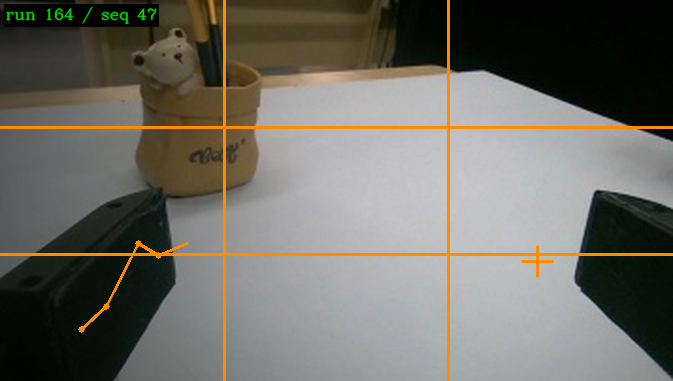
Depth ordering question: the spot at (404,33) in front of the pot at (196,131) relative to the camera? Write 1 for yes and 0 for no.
0
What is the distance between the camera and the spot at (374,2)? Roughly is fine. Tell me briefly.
Estimated at 1.88 meters.
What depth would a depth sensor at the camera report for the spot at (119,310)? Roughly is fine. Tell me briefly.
0.07 meters, roughly.
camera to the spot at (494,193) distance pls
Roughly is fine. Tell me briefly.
About 0.35 meters.
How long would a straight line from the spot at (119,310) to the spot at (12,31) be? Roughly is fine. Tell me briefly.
3.68 meters
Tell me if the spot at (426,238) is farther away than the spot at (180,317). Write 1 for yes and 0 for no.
1
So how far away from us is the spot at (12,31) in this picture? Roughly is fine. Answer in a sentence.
I'd say 2.79 meters.
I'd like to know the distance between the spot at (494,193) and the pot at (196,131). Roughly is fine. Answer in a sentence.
The distance is about 0.25 meters.
